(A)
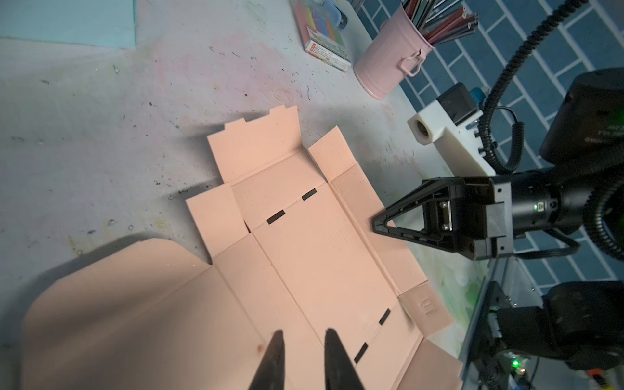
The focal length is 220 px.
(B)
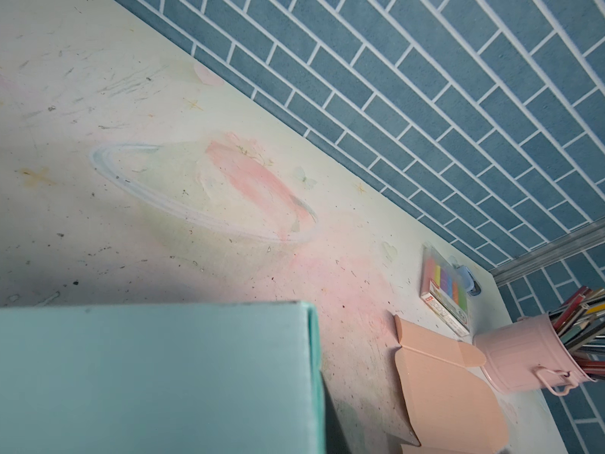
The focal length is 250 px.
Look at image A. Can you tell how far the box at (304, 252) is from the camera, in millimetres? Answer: About 212 millimetres.
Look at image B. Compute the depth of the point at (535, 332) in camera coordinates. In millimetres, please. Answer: About 381 millimetres.
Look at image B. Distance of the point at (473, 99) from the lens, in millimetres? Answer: About 469 millimetres.
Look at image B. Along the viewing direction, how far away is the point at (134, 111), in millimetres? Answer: About 314 millimetres.
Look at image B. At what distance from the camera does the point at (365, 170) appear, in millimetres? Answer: About 590 millimetres.
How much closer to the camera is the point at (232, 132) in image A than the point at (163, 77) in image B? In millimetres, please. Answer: 196 millimetres.
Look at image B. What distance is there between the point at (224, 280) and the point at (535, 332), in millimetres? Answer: About 453 millimetres.
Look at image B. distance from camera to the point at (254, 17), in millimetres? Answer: About 438 millimetres.
